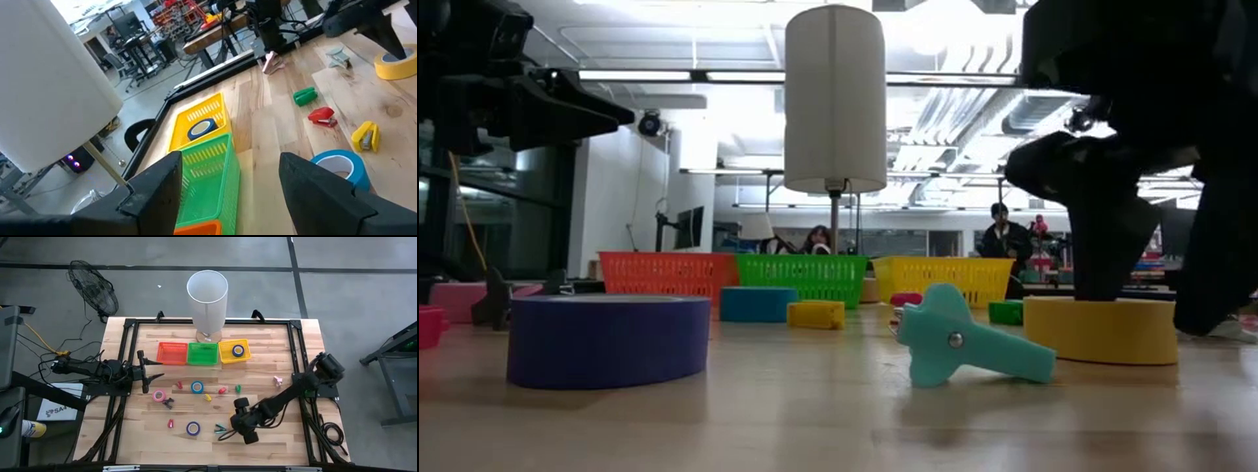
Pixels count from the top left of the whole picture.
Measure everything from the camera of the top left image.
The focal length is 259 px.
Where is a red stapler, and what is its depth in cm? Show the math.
Location: (322, 118)
Edge pixels: (308, 117), (332, 117)
Apparent span = 332 − 308 = 24 px
True span ≈ 3.5 cm
Distance from the camera = focal length × true span / apparent span = 259 × 3.5 / 24 = 37.8 cm
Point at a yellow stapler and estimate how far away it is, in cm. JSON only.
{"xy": [364, 135], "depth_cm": 30.4}
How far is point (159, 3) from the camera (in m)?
4.067
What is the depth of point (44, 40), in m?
0.273
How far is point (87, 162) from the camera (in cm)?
338.2
